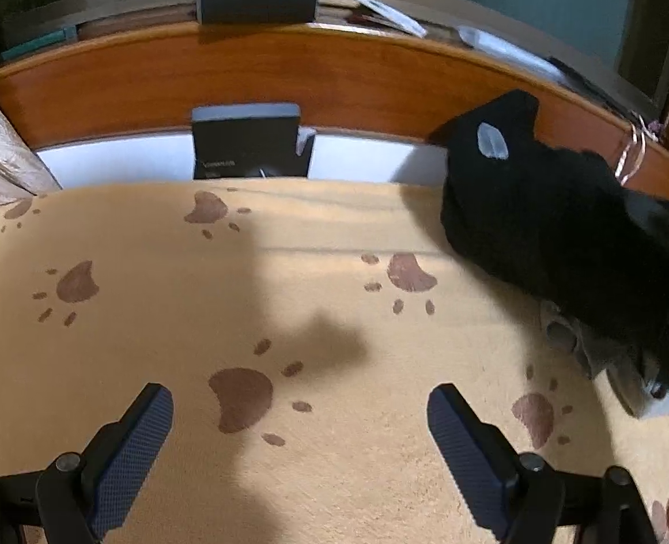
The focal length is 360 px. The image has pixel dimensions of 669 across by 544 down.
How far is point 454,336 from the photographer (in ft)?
0.782

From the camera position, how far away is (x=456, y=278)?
0.921ft

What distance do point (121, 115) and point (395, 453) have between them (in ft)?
1.203

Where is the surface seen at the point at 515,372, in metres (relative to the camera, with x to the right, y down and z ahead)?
(0.132, 0.070, 0.223)

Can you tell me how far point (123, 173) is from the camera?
1.056 ft

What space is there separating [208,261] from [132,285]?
6.1cm

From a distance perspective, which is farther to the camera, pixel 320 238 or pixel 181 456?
pixel 320 238

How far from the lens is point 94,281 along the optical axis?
22.5 cm

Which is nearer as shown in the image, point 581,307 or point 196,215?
point 581,307

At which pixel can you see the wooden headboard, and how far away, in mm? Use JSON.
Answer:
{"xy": [306, 76], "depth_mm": 278}

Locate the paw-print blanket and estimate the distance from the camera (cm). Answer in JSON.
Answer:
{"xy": [191, 313], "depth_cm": 22.1}

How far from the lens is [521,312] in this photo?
0.867 ft

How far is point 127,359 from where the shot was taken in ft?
0.618

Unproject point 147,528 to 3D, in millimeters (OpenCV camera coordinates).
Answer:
(-90, 129, 123)

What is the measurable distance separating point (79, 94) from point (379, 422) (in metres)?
0.385

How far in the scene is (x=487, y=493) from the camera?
0.219 ft

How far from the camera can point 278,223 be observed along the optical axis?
0.296 m

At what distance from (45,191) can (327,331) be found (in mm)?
352

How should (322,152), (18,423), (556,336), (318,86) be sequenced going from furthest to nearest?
(322,152)
(318,86)
(556,336)
(18,423)
